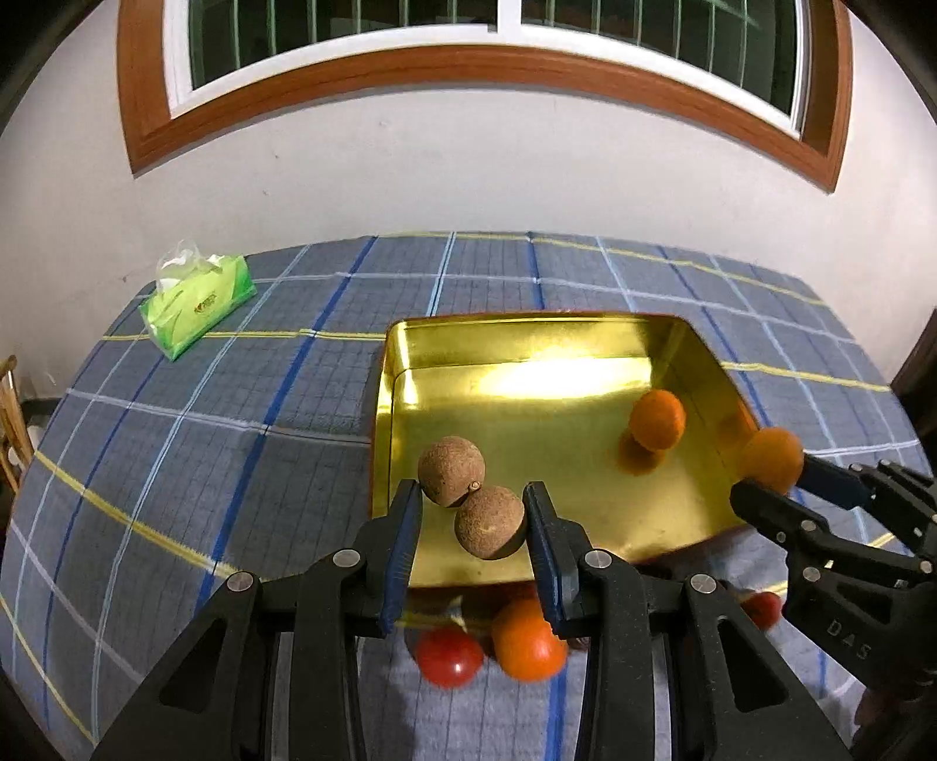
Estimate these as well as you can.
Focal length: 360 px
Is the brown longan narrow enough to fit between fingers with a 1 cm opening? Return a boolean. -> False
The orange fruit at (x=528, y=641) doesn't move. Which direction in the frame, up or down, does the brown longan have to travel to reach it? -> Down
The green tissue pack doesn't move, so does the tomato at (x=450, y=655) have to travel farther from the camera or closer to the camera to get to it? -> Farther
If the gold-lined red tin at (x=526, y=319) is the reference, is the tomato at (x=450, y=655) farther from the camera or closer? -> Closer
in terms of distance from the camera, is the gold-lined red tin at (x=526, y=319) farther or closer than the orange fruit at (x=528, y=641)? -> Farther
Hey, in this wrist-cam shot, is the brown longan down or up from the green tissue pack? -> Down
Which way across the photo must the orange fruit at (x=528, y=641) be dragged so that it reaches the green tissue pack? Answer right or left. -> Left
